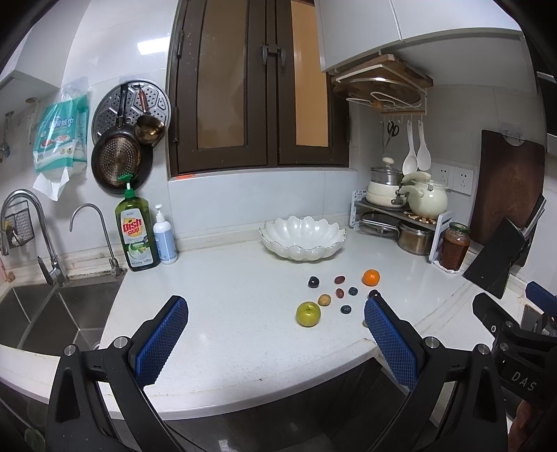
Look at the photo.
1. How far into the scene is pixel (172,397), counting from the camera? (in m) Number only.
0.229
2. depth from camera for pixel (312,55)
(in m) Number only.
0.692
3. Now find how far pixel (312,55) is from pixel (314,82). (in m) Number only.
0.147
